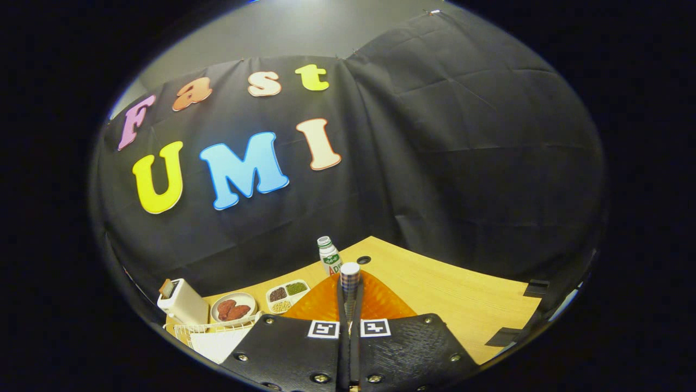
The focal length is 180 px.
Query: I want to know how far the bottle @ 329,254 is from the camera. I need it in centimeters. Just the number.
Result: 45.5
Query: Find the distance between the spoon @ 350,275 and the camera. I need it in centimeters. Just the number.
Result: 10.7
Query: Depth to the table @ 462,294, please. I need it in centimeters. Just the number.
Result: 31.3
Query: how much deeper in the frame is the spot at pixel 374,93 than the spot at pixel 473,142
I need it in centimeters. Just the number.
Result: 26.8
